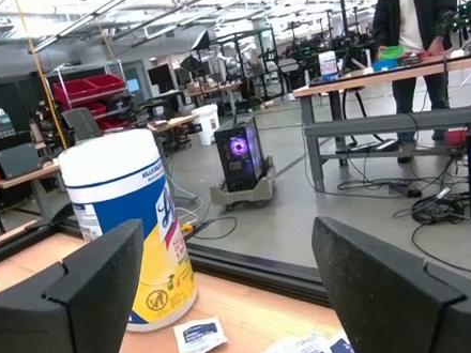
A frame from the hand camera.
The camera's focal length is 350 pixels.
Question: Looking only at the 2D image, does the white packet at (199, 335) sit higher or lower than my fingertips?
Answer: lower

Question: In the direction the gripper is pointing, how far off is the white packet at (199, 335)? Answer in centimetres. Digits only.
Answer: 18.8

